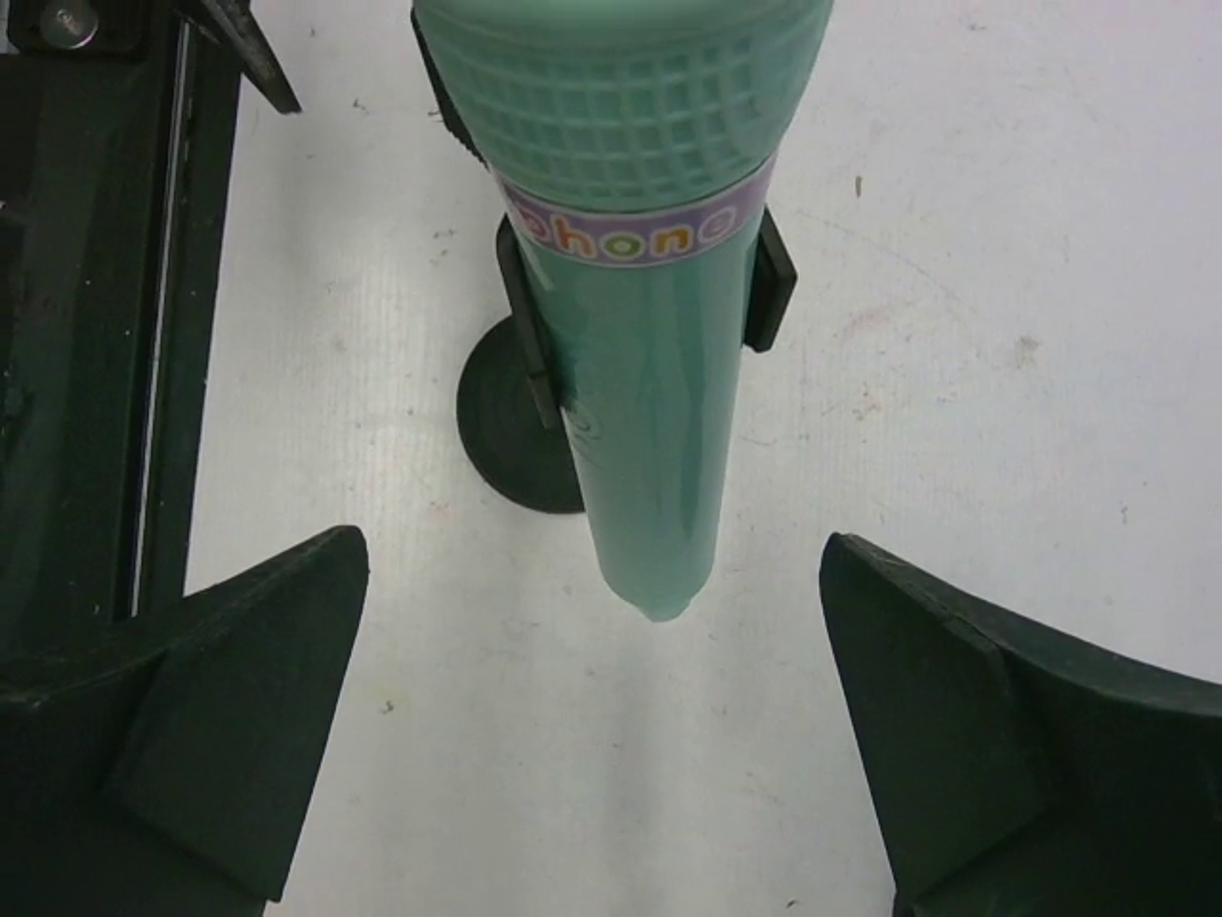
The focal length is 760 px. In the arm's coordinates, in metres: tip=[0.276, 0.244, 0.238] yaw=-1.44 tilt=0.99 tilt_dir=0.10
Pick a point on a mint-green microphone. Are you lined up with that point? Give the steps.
Mint-green microphone: pixel (625, 119)
Going straight down, the gripper lands at: (573, 549)
Offset right in the image ≈ 0.000 m
Offset up in the image ≈ 0.041 m
Image right, in the arm's axes = (cos(yaw), sin(yaw)) = (cos(-1.44), sin(-1.44)) = (0.130, -0.991)
Image up, in the arm's axes = (-sin(yaw), cos(yaw)) = (0.991, 0.130)
Move = offset right * image right + offset up * image up = 0.000 * (0.130, -0.991) + 0.041 * (0.991, 0.130) = (0.041, 0.005) m
Target = tip + move = (0.276, 0.244) + (0.041, 0.005) = (0.317, 0.249) m
Length of the move = sqrt(0.041^2 + 0.005^2) = 0.041 m
Lined up (within 0.02 m)? 0.041 >= 0.02, so no
